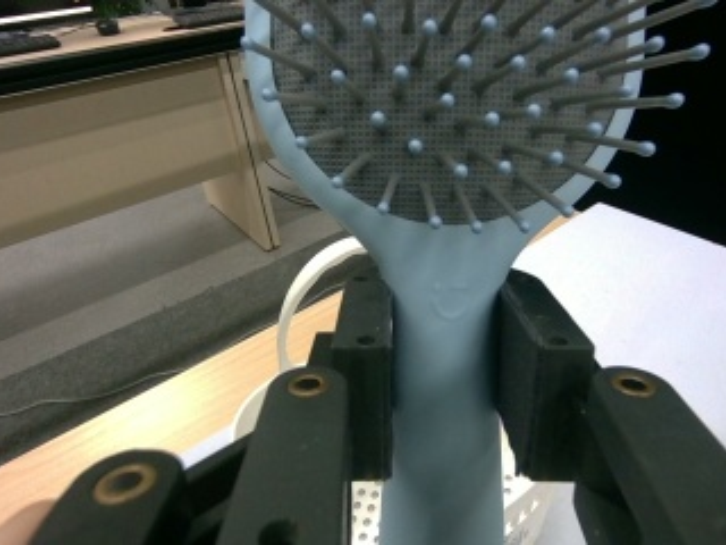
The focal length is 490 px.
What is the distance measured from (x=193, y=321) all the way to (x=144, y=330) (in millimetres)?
144

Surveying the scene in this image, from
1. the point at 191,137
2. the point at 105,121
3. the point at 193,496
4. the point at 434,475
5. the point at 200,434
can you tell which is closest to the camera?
the point at 193,496

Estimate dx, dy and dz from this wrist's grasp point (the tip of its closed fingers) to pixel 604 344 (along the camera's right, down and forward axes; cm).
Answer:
(17.6, 5.0, 26.9)

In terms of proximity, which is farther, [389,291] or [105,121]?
[105,121]

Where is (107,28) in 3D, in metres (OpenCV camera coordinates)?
(-0.732, -0.704, 1.469)

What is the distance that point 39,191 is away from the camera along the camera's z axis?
53.75 inches

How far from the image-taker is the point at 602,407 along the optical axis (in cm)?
6.4

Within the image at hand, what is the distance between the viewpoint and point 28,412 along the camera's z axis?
130.2 centimetres

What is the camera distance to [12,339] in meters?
1.551

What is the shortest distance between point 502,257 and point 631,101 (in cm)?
3.3

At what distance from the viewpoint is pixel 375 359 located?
2.93 inches

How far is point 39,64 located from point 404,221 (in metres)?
0.987

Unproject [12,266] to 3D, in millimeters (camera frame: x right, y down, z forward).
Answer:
(-1281, -21, 1895)

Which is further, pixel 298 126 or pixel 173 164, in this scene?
pixel 173 164

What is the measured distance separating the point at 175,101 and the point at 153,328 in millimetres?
675

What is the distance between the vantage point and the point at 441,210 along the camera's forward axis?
83 millimetres

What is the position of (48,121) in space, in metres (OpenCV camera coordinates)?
(-0.795, -0.384, 1.306)

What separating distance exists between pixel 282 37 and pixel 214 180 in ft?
6.649

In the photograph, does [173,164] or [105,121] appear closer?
[105,121]

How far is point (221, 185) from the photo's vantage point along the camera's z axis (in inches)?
76.75

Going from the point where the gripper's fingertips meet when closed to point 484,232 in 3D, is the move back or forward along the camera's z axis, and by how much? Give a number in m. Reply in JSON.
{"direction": "back", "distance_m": 0.029}

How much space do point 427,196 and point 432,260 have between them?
0.011 meters

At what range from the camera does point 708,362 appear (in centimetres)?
35.3

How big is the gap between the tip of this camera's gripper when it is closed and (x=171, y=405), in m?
0.354

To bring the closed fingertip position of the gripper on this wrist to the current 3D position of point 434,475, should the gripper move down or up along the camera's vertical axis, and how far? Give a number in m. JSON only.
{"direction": "down", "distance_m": 0.029}

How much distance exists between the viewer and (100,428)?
394mm

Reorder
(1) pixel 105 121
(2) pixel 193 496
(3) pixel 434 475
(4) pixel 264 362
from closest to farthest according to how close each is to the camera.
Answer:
(2) pixel 193 496
(3) pixel 434 475
(4) pixel 264 362
(1) pixel 105 121
